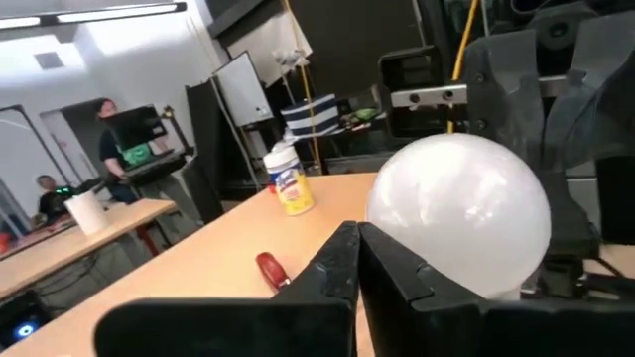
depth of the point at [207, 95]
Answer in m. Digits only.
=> 3.11
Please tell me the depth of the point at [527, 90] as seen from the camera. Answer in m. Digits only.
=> 0.15
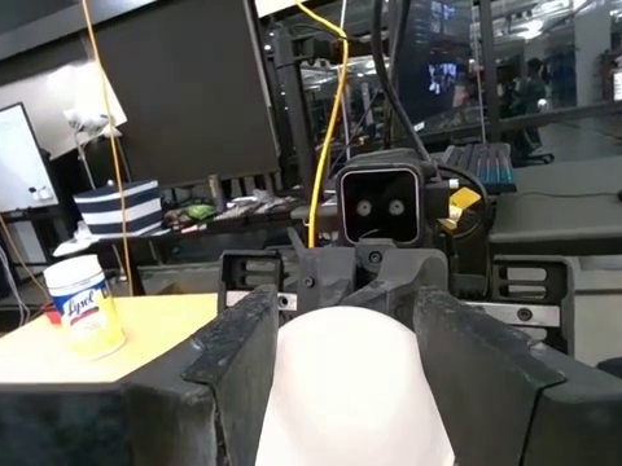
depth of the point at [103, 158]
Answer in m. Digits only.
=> 2.61
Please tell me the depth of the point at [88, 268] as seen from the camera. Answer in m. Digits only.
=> 0.82
